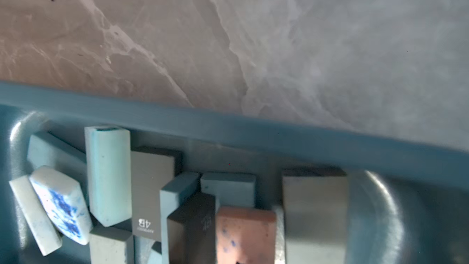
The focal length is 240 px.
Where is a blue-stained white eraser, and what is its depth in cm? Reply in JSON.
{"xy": [58, 188], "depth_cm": 11.4}
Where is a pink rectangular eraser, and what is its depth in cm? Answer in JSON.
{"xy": [245, 226], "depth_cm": 9.5}
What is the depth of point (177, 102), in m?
0.12
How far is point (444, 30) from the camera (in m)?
0.08
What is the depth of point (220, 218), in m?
0.10
